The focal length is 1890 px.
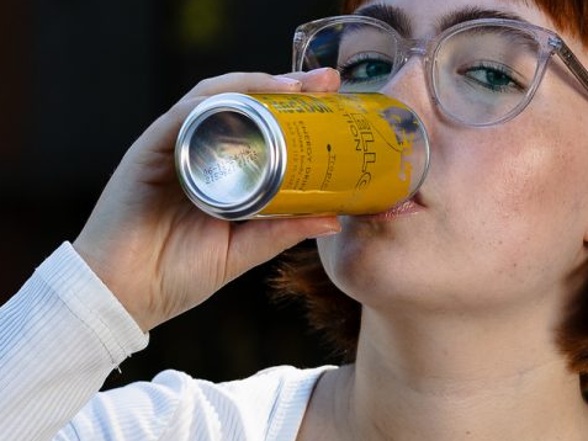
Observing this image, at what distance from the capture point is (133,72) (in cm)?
2063

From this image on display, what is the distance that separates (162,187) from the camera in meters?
2.16

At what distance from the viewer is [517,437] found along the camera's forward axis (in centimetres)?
245

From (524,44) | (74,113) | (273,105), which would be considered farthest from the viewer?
(74,113)

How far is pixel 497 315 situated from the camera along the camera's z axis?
2406 millimetres

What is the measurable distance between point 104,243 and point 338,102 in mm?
307

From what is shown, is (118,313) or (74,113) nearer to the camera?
(118,313)

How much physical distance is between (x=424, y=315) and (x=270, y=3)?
17.8m

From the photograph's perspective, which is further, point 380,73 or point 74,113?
point 74,113

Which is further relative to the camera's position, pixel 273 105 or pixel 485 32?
pixel 485 32

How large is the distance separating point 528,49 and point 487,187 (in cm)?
19

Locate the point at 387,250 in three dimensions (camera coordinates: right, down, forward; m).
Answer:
(0.11, 0.04, 2.24)

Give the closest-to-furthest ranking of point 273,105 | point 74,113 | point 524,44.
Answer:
point 273,105, point 524,44, point 74,113

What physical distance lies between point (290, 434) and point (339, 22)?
54 centimetres

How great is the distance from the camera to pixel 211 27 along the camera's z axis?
20.5 metres

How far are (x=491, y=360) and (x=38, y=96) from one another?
19.2 meters

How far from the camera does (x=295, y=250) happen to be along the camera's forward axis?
3034mm

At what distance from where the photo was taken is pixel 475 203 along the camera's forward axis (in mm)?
2273

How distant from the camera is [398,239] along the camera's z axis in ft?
7.33

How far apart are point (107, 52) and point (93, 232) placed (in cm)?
1878

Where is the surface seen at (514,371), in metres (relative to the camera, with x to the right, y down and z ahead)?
(0.29, 0.20, 2.46)

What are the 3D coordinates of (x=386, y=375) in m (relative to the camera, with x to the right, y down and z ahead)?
(0.12, 0.20, 2.43)

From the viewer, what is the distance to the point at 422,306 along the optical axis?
230cm
